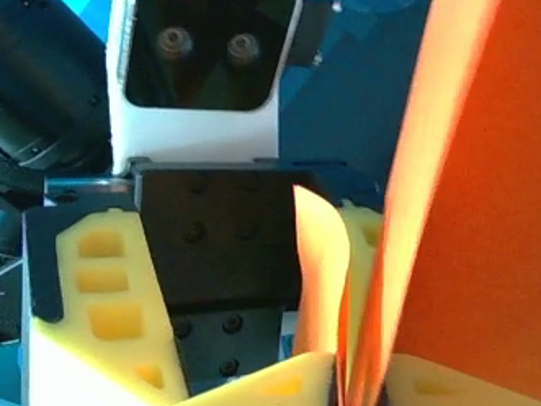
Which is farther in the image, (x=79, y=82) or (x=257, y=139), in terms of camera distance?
(x=79, y=82)

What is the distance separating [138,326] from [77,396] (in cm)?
1.7

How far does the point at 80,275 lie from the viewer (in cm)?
14.1

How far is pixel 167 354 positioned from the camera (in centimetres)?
13.0

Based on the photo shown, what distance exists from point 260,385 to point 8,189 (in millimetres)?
216

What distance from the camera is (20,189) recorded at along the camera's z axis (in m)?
0.265

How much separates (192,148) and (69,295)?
6.9 cm

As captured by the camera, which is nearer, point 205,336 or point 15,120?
point 205,336

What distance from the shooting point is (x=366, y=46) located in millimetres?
733

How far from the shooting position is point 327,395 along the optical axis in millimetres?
77

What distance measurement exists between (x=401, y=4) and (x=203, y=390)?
2.014 feet

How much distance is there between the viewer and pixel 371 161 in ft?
2.578

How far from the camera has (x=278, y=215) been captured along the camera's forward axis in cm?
19.6

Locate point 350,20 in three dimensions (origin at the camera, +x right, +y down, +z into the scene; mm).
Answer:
(93, -211, 721)

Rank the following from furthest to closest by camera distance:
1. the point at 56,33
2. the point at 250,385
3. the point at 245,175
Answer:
the point at 56,33
the point at 245,175
the point at 250,385

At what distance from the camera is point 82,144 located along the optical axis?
24.9 cm

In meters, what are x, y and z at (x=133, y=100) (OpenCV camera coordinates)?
(-0.037, -0.028, 0.179)

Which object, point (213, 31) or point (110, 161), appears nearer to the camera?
point (213, 31)

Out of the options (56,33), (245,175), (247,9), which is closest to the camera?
(247,9)

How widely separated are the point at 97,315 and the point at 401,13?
663 mm

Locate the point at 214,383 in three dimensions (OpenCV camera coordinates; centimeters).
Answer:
(-1.6, 5.5, 20.6)

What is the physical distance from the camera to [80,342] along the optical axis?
128mm

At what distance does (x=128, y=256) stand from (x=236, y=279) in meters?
0.057
